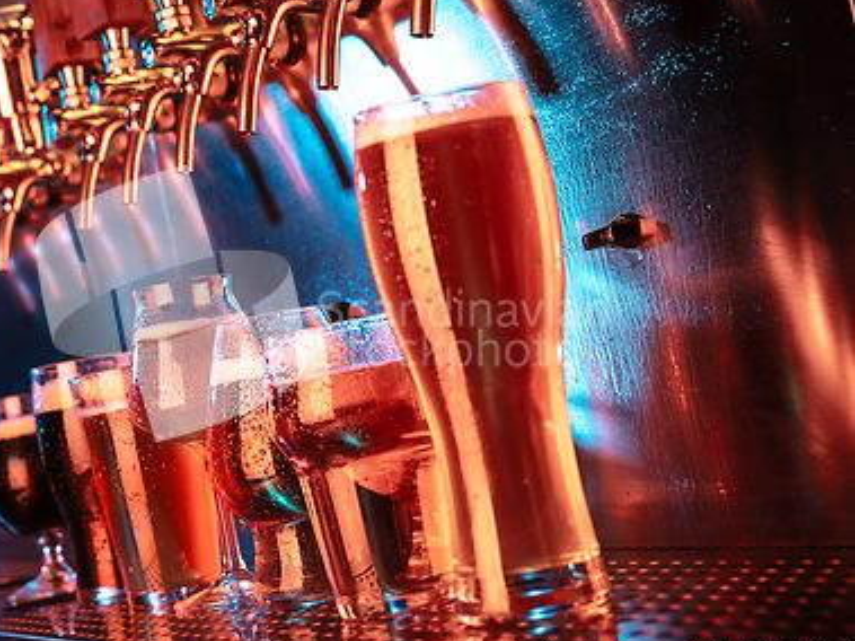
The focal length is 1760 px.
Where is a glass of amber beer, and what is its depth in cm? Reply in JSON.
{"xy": [481, 335], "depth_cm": 74.6}
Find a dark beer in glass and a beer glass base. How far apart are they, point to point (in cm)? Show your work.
Dark beer in glass: pixel (75, 481), depth ≈ 105.0 cm
Beer glass base: pixel (549, 594), depth ≈ 74.3 cm
Gap in the image plane ≈ 23.9 cm
Depth gap = 105.0 - 74.3 = 30.7 cm
Total distance = sqrt(gap in the image plane^2 + depth gap^2) = sqrt(23.9^2 + 30.7^2) = 38.9 cm
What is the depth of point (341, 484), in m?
0.83
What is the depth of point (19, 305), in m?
1.57
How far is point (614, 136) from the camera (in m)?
0.91
